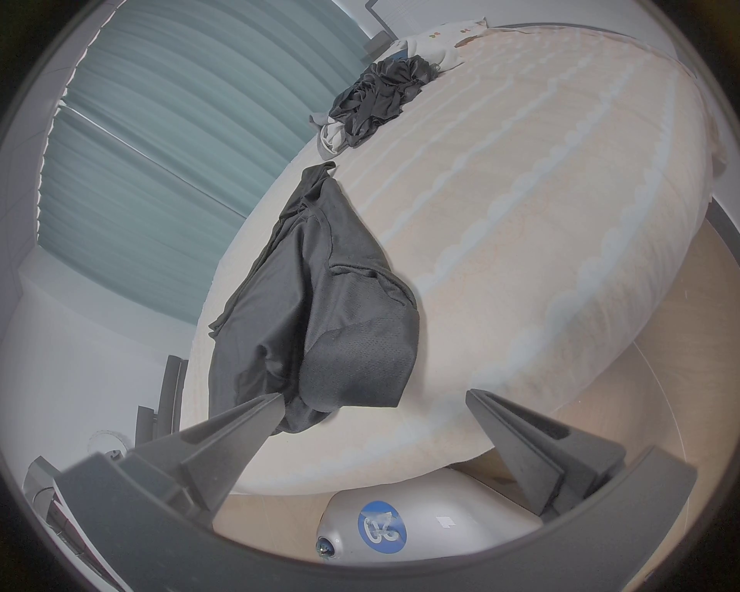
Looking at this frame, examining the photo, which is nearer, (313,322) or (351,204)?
(313,322)

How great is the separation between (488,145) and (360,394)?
0.809ft

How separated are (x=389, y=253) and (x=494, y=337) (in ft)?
0.374

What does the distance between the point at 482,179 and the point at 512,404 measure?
0.168 m

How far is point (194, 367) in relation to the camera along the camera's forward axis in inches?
24.34

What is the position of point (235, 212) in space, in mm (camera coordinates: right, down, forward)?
(-1115, -696, 1401)

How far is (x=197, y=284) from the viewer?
1.689m

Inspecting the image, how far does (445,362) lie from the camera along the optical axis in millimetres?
113

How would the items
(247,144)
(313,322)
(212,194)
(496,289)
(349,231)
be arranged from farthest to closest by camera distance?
(212,194), (247,144), (349,231), (313,322), (496,289)

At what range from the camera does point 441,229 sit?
151 mm

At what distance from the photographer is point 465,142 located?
17.2 centimetres

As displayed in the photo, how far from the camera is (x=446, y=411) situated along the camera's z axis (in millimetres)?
103

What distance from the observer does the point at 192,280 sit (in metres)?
1.629

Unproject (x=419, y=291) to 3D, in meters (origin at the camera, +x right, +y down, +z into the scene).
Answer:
(0.037, -0.003, 0.143)

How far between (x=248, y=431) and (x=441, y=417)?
0.101 metres

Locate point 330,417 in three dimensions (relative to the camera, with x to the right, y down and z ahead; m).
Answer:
(-0.032, 0.099, 0.146)

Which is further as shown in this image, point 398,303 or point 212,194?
point 212,194

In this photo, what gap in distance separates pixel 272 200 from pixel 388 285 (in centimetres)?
81.8

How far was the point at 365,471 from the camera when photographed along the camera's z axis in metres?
0.121

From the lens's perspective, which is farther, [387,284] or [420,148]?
[420,148]

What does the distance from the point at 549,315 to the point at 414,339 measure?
8.0cm

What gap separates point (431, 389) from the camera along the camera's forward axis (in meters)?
0.112

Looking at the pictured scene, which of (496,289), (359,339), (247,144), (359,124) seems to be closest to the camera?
(496,289)
